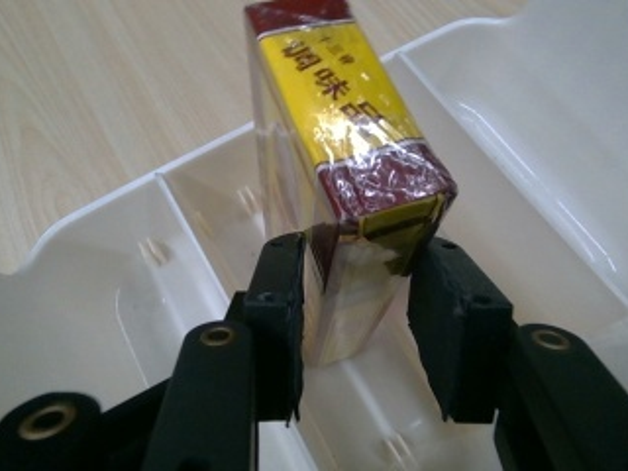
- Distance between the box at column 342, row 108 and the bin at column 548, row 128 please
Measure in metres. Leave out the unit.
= 0.16
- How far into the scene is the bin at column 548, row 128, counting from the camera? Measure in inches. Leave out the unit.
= 8
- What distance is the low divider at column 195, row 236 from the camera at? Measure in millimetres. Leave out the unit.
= 181
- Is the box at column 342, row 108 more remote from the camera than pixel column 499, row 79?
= no
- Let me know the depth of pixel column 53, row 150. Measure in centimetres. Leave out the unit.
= 24
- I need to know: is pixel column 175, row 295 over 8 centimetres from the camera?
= yes
